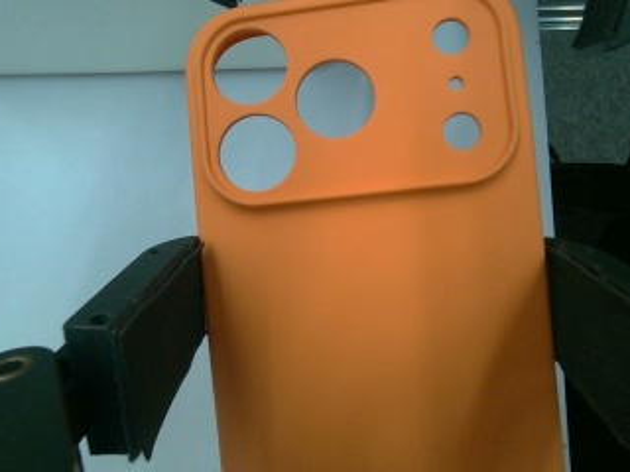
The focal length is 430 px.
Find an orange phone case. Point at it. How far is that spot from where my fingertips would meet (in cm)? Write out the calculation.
Where the fingertips would meet: at (359, 264), depth ~ 11.4 cm
Orange phone case: at (382, 358), depth ~ 8.5 cm
Forward = object depth - fingertip depth = 8.5 - 11.4 = -2.9 cm
Right of the fingertips ~ 0.2 cm
Down from the fingertips ~ 1.7 cm
Total distance = sqrt(forward**2 + right**2 + down**2) = sqrt((-2.9)**2 + 0.2**2 + 1.7**2) = 3.4 cm
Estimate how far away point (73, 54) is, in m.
0.256
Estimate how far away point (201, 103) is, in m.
0.087
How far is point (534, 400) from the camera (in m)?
0.084
